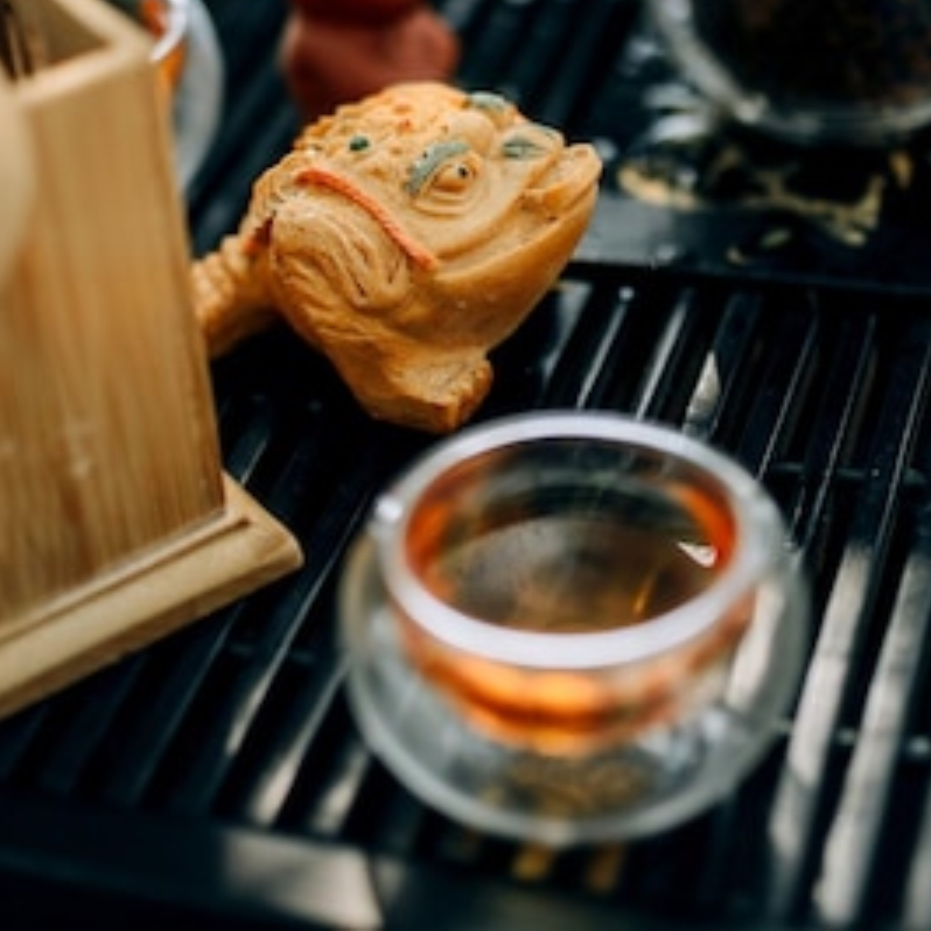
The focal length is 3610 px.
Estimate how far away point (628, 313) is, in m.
0.635
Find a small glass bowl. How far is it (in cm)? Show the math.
Pixel: (572, 628)
Edges: (344, 642), (806, 610)
Apparent size = √((806 − 344)² + (642 − 610)²) = 463 px
True size ≈ 6.7 cm
Depth = focal length × true size ÷ apparent size = 3610 × 6.7 ÷ 463 = 52.2 cm
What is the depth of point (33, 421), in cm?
52.8
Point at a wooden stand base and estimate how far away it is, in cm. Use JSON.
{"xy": [29, 638], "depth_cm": 54.6}
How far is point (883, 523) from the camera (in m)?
0.577
